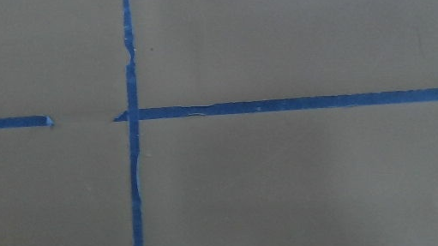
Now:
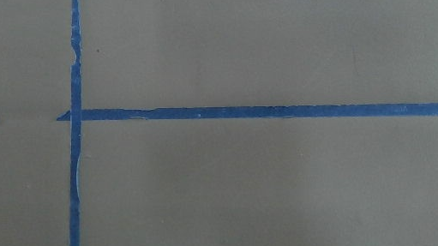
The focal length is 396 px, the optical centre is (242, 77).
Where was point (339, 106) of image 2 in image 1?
[405, 92]
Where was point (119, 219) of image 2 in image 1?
[183, 217]
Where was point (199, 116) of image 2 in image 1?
[258, 109]
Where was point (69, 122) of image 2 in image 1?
[126, 122]
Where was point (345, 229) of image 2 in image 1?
[420, 220]
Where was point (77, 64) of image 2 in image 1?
[132, 64]
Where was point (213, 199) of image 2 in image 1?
[277, 194]
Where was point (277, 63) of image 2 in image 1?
[337, 51]
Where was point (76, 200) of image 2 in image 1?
[138, 200]
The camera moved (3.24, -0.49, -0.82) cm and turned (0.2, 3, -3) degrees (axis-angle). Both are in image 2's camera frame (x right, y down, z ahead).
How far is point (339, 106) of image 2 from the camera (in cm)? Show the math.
In image 1: (405, 92)
Lens distortion: small
Without the rotation = (405, 92) rotated by (-0.2, -3, 3) degrees = (380, 101)
Shift in x = 380 - 339 = 41 px
Pixels from centre = 380 - 242 = 138 px
Depth = (focal length × move right - pixels from centre × move ahead) / shift = (396 × 3.24 - 138 × (-0.82)) / 41 = (1283.04 - (-113.16)) / 41 = 1396.2 / 41 = 34.1 cm
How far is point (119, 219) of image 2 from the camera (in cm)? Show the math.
In image 1: (183, 217)
Lens distortion: small
Without the rotation = (183, 217) rotated by (-0.2, -3, 3) degrees = (154, 216)
Shift in x = 154 - 119 = 35 px
Pixels from centre = 154 - 242 = -88 px
Depth = (focal length × move right - pixels from centre × move ahead) / shift = (396 × 3.24 - (-88) × (-0.82)) / 35 = (1283.04 - 72.16) / 35 = 1210.88 / 35 = 34.6 cm
